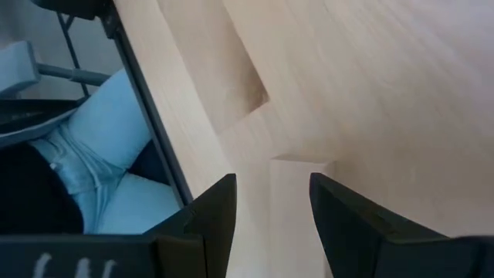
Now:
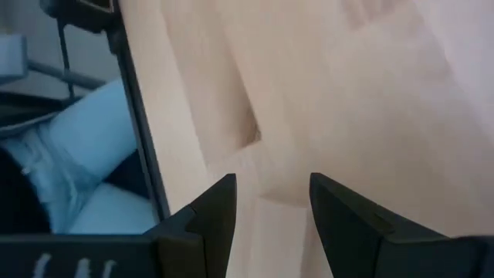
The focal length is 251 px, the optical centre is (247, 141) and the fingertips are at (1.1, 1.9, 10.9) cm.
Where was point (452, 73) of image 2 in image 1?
out of view
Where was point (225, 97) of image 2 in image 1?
[226, 63]
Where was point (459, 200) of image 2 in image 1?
out of view
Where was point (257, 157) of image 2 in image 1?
[266, 119]
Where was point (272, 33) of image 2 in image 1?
out of view
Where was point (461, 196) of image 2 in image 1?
out of view
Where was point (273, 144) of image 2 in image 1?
[282, 102]
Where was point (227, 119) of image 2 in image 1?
[231, 85]
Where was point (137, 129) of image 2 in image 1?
[147, 116]
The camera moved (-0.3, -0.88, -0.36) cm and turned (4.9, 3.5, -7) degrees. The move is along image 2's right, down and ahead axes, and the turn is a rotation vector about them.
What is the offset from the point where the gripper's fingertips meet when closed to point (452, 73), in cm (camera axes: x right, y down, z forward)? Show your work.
Same point in image 1: out of view, so can't triangulate
Depth ≈ 10.2 cm
Right of the camera ≈ 8.5 cm
Down from the camera ≈ -2.8 cm
From the fingertips = (right, down, depth) - fingertips = (8.5, -2.8, 10.2) - (1.1, 1.9, 10.9) = (7.4, -4.7, -0.7) cm
Between the fingers? no
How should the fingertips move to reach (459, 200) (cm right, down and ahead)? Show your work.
Same point in image 1: out of view, so can't triangulate
Depth ≈ 10.0 cm
Right of the camera ≈ 8.6 cm
Down from the camera ≈ 2.4 cm
From the fingertips = (right, down, depth) - fingertips = (8.6, 2.4, 10.0) - (1.1, 1.9, 10.9) = (7.5, 0.5, -0.9) cm
Between the fingers? no
